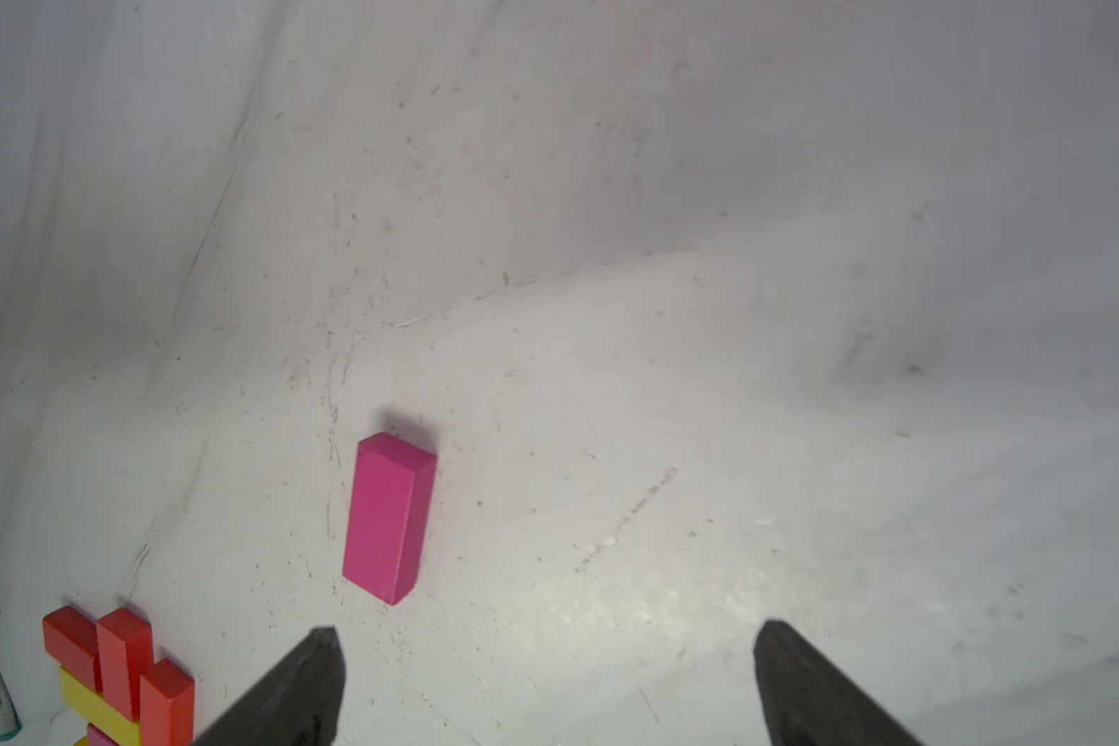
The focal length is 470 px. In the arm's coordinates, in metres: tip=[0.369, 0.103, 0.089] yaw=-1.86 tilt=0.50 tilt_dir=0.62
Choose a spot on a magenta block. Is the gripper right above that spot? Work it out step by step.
Magenta block: at (395, 468)
Going straight down, the gripper lands at: (631, 505)
Gap right in the image ≈ -0.087 m
Gap up in the image ≈ 0.004 m
Image right, in the arm's axes = (cos(yaw), sin(yaw)) = (cos(-1.86), sin(-1.86)) = (-0.285, -0.958)
Image up, in the arm's axes = (-sin(yaw), cos(yaw)) = (0.958, -0.285)
Move = gap right × image right + gap up × image up = -0.087 × (-0.285, -0.958) + 0.004 × (0.958, -0.285) = (0.029, 0.082) m
Goal = tip + move = (0.369, 0.103) + (0.029, 0.082) = (0.398, 0.185) m
Distance to move = √(0.029² + 0.082²) = 0.087 m
Lined up (within 0.02 m)? 0.087 ≥ 0.02, so no
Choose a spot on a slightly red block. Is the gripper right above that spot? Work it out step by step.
Slightly red block: at (69, 632)
Going straight down, the gripper lands at: (631, 505)
Gap right in the image ≈ -0.378 m
Gap up in the image ≈ -0.148 m
Image right, in the arm's axes = (cos(yaw), sin(yaw)) = (cos(-1.86), sin(-1.86)) = (-0.285, -0.958)
Image up, in the arm's axes = (-sin(yaw), cos(yaw)) = (0.958, -0.285)
Move = gap right × image right + gap up × image up = -0.378 × (-0.285, -0.958) + (-0.148) × (0.958, -0.285) = (-0.034, 0.404) m
Goal = tip + move = (0.369, 0.103) + (-0.034, 0.404) = (0.335, 0.507) m
Distance to move = √((-0.034)² + 0.404²) = 0.405 m
Lined up (within 0.02 m)? 0.405 ≥ 0.02, so no
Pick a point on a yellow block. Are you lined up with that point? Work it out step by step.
Yellow block: at (92, 708)
Going straight down, the gripper lands at: (631, 505)
Gap right in the image ≈ -0.362 m
Gap up in the image ≈ -0.197 m
Image right, in the arm's axes = (cos(yaw), sin(yaw)) = (cos(-1.86), sin(-1.86)) = (-0.285, -0.958)
Image up, in the arm's axes = (-sin(yaw), cos(yaw)) = (0.958, -0.285)
Move = gap right × image right + gap up × image up = -0.362 × (-0.285, -0.958) + (-0.197) × (0.958, -0.285) = (-0.086, 0.403) m
Goal = tip + move = (0.369, 0.103) + (-0.086, 0.403) = (0.283, 0.506) m
Distance to move = √((-0.086)² + 0.403²) = 0.412 m
Lined up (within 0.02 m)? 0.412 ≥ 0.02, so no
